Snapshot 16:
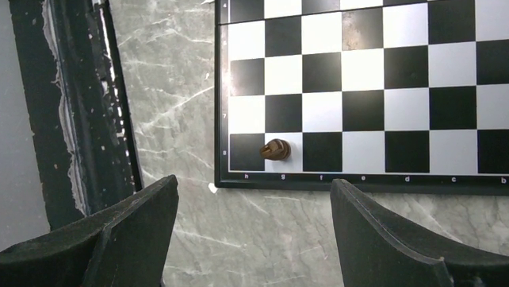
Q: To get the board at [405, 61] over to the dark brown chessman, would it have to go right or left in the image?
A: left
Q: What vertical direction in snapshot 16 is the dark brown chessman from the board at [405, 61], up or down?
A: down
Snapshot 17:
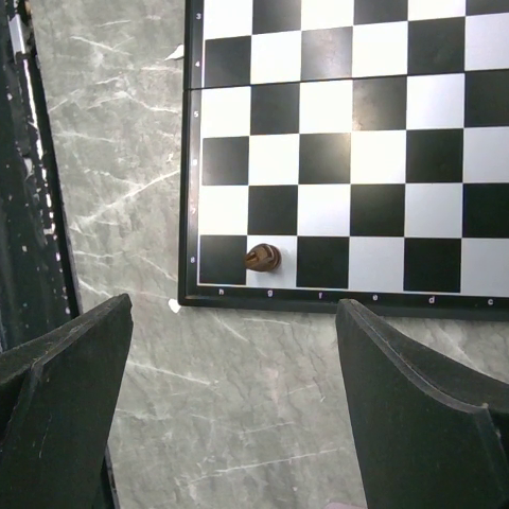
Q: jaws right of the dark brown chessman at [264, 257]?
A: No
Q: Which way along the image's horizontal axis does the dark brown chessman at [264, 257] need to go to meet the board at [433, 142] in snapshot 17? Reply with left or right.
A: right
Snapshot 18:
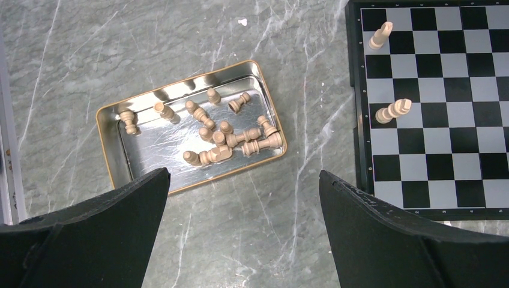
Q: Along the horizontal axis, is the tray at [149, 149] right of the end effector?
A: No
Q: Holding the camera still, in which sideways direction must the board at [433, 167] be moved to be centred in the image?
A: left
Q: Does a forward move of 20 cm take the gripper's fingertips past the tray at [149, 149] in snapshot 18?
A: Yes
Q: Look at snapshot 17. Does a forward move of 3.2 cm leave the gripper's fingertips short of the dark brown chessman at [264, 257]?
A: Yes
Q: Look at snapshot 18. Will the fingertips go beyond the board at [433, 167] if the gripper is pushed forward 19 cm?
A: Yes
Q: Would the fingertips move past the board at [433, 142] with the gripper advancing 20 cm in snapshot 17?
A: Yes
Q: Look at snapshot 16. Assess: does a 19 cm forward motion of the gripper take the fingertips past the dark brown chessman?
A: Yes
